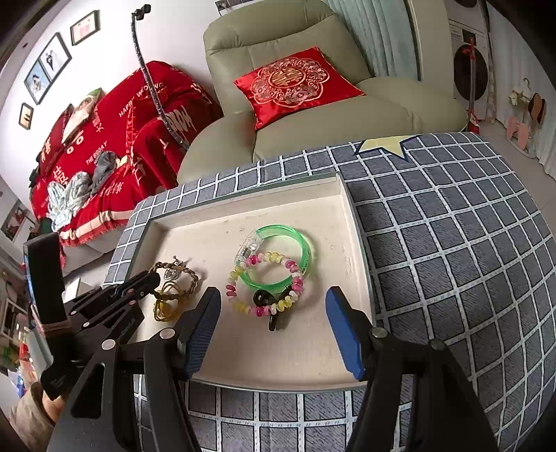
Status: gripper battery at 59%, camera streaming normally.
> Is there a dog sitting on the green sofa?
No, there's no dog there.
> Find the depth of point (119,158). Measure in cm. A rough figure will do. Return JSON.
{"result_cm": 114}
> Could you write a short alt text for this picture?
A gripper reaches over a shallow tray of bracelets and trinkets on a dark checked surface, with a sofa in the background.
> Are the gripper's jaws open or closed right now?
The gripper's jaws are open.
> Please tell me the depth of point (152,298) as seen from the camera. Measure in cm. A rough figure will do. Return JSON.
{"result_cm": 25}
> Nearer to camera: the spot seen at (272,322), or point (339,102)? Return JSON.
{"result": "spot seen at (272,322)"}
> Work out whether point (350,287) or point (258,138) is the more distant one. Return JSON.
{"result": "point (258,138)"}
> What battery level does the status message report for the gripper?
The gripper battery is reported at 59%.
